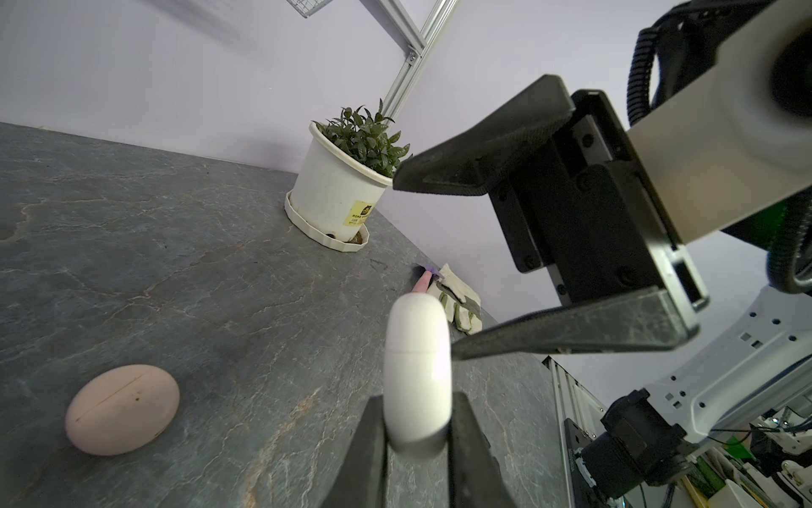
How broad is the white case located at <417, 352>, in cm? Around 2.0cm across.
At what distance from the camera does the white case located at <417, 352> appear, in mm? It's 81mm away.
